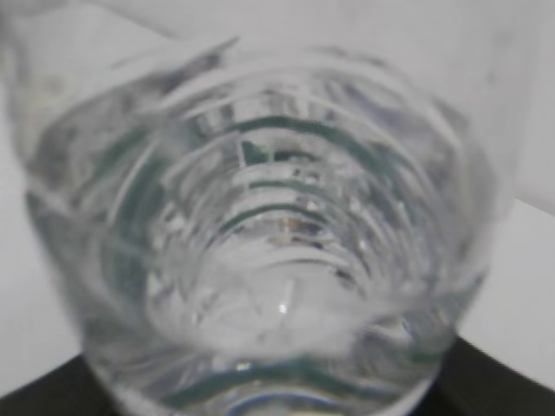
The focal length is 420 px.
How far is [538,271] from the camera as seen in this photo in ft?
1.32

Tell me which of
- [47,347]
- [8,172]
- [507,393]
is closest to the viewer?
[507,393]

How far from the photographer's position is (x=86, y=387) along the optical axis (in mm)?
65

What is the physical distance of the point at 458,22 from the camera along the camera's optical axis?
421 millimetres

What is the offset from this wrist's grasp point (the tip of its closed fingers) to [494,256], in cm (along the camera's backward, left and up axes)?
(-29.2, -20.8, -3.6)

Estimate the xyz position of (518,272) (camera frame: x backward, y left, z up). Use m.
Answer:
(-0.401, -0.223, -0.075)

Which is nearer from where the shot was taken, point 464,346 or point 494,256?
point 464,346

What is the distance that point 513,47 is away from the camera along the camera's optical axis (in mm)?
405

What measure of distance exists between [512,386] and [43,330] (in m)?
0.34

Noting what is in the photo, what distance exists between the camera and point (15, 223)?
397 mm

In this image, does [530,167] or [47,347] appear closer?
[47,347]

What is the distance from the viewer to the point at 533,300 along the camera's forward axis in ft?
1.24

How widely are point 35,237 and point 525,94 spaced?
0.48 meters

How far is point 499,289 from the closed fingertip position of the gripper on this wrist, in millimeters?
334

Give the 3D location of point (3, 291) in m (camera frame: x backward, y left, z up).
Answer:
(-0.344, 0.221, -0.080)

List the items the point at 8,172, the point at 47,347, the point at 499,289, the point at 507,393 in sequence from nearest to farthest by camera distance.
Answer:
the point at 507,393 → the point at 47,347 → the point at 499,289 → the point at 8,172

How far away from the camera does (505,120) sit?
443 mm

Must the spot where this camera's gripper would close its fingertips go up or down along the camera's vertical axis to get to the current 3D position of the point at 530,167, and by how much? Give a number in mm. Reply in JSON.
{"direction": "up", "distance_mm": 52}

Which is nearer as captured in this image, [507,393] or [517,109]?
[507,393]

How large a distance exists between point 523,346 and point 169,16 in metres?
0.60

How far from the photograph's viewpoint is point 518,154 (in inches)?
17.98

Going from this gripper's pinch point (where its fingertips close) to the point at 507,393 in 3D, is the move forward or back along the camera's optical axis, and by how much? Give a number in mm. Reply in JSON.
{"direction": "back", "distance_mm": 58}

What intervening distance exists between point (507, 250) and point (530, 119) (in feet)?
0.44

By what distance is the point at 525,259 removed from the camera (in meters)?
0.41

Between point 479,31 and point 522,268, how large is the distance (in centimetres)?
23.0

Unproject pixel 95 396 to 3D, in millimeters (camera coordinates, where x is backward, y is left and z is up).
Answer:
(-62, 27, -30)

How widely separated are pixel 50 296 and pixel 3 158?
8.16 inches
